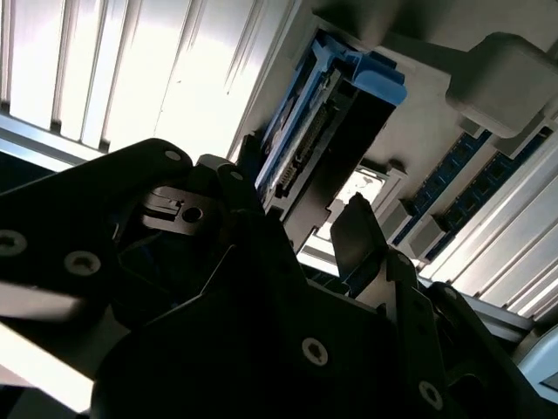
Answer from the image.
Input: What is the distance between the camera and the spot at pixel x=172, y=181 in mm?
Output: 100 mm
Input: Depth check: is the spot at pixel x=267, y=127 in front of the disk at x=336, y=121 from the camera's point of view?
Output: no
Input: what is distance of the spot at pixel x=466, y=29 to the camera
Report lengths in mm.
Output: 235 mm
Input: Compute the depth of the spot at pixel x=503, y=320 in camera coordinates. Report lengths in mm.
Output: 389 mm
Input: Compute the depth of the spot at pixel x=433, y=154 in camera coordinates. Report lengths in mm.
Output: 281 mm
